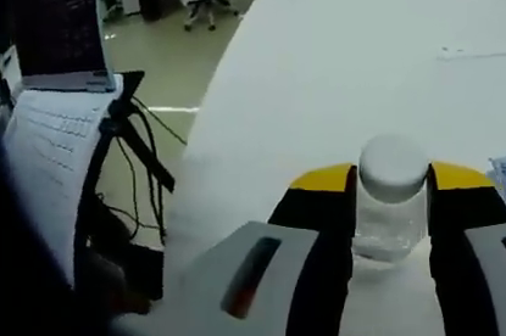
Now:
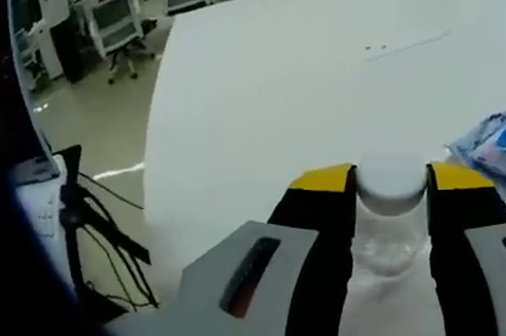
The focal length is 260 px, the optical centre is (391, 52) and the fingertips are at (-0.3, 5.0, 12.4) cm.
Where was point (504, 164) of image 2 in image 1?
out of view
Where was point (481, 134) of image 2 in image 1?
out of view
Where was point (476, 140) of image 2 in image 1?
out of view
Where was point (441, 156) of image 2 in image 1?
[484, 167]
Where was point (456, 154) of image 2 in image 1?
[498, 169]
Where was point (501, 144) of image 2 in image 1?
out of view
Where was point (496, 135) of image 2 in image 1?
out of view
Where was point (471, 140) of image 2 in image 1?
out of view
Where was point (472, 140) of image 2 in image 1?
out of view
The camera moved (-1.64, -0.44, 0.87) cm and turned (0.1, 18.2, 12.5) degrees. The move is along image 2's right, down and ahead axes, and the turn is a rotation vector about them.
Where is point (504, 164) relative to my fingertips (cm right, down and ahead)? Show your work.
In image 1: out of view, so can't triangulate
Depth: about 25.9 cm
Right of the camera: about 13.0 cm
Down from the camera: about 12.9 cm
From the fingertips = (right, down, depth) - fingertips = (13.0, 12.9, 25.9) - (-0.3, 5.0, 12.4) = (13.3, 7.9, 13.5) cm
Between the fingers? no
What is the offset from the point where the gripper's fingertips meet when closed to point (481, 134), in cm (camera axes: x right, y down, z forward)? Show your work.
In image 1: out of view, so can't triangulate
Depth: about 34.1 cm
Right of the camera: about 12.7 cm
Down from the camera: about 11.6 cm
From the fingertips = (right, down, depth) - fingertips = (12.7, 11.6, 34.1) - (-0.3, 5.0, 12.4) = (13.0, 6.6, 21.7) cm
Between the fingers? no
